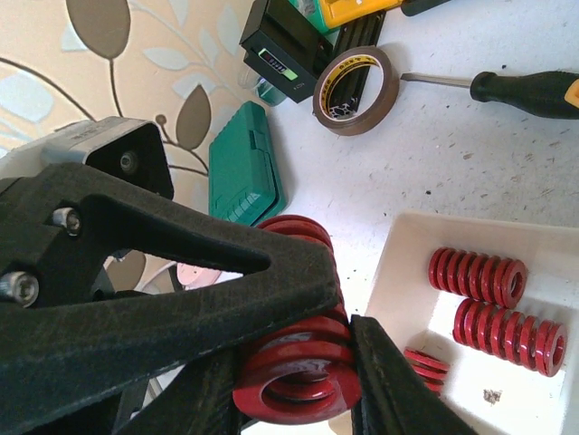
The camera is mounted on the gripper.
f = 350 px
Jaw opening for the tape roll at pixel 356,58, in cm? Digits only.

9.6

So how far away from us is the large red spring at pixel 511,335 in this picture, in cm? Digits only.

19.0

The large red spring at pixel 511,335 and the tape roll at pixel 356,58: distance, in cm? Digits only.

32.3

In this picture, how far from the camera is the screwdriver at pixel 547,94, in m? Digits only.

0.232

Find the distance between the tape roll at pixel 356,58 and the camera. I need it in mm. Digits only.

398

